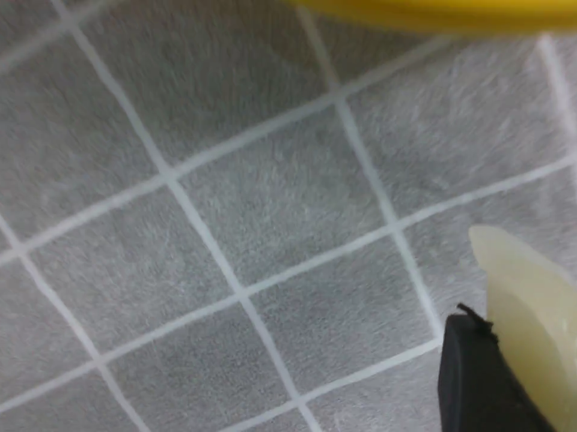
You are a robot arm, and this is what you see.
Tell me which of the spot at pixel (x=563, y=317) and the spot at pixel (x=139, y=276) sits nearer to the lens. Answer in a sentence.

The spot at pixel (x=563, y=317) is nearer the lens.

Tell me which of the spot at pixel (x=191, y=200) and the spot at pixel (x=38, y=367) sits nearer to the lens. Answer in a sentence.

The spot at pixel (x=191, y=200) is nearer the lens.

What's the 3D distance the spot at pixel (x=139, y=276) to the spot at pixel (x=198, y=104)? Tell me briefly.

approx 5.2 cm

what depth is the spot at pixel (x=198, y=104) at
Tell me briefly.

Approximately 13.0 cm.

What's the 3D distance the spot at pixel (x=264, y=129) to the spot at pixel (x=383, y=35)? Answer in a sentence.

It's about 3.5 cm.

